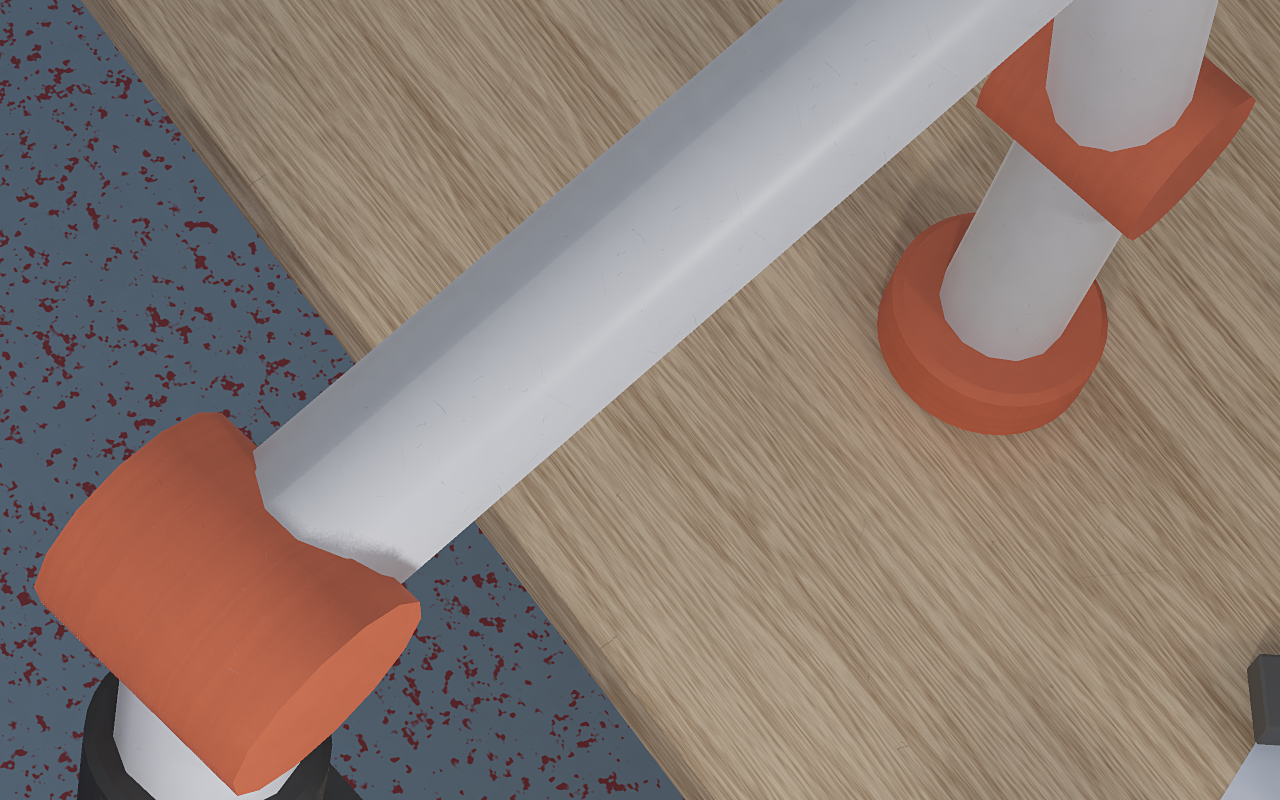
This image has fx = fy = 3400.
Need the farther of pixel (936, 330) and pixel (648, 327) from the camera.
Options: pixel (648, 327) | pixel (936, 330)

pixel (936, 330)

How far is pixel (148, 719) located from pixel (648, 327)?
Options: 0.09 m | 0.04 m | 0.18 m | 0.02 m

0.18 m

For this image, determine the depth of pixel (1144, 240).
Options: 0.92 m | 1.56 m

1.56 m

Depth-wise, pixel (416, 355) or pixel (910, 375): which comes first?
Options: pixel (910, 375) | pixel (416, 355)

pixel (416, 355)

Pixel (1224, 185) and pixel (148, 719): which one is nearer to the camera?
Options: pixel (148, 719) | pixel (1224, 185)

pixel (148, 719)

